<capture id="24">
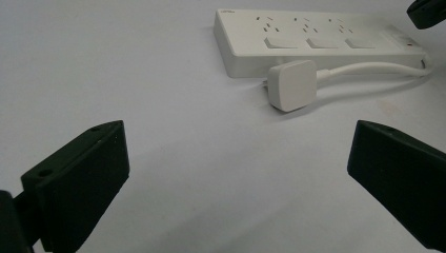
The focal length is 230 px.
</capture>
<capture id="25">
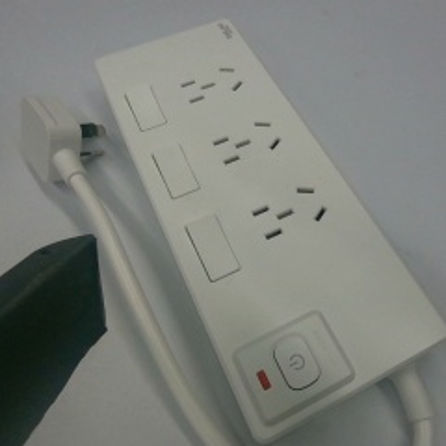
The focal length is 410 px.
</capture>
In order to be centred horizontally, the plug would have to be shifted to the right.
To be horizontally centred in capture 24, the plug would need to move left.
